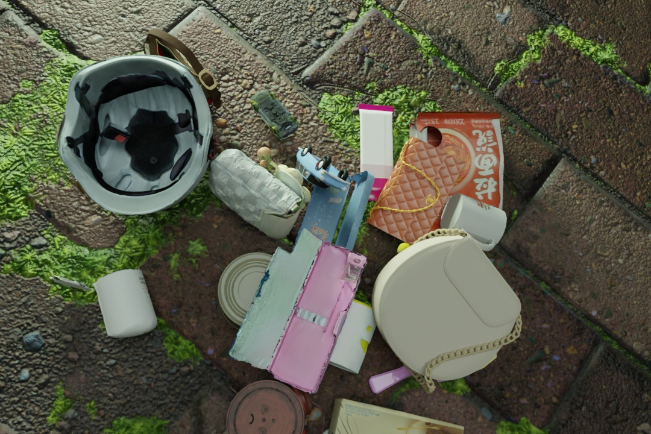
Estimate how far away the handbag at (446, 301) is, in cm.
86.8
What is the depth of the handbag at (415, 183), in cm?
98.4
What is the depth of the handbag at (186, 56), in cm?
97.6
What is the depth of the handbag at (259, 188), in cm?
95.4
